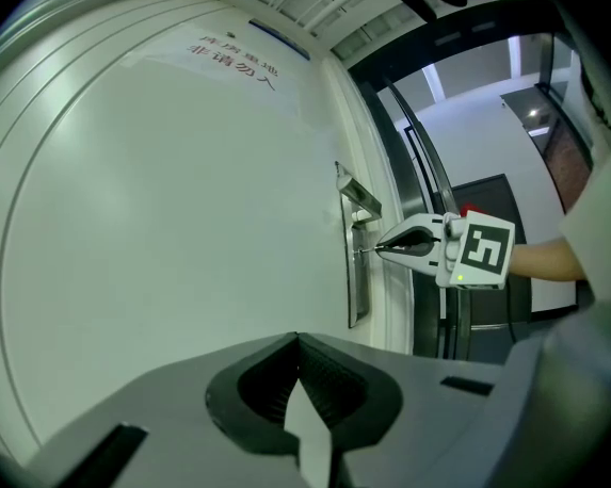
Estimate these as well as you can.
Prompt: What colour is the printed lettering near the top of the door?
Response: The lettering is red.

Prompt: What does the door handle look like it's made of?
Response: Shiny metal

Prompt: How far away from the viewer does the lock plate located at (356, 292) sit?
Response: 276 millimetres

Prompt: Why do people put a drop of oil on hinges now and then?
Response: It cuts friction so the hinges move smoothly and don't squeak.

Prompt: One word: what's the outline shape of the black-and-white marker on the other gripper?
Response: Square

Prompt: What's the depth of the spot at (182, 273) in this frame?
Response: 119 millimetres

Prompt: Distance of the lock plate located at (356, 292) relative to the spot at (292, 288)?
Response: 138 millimetres

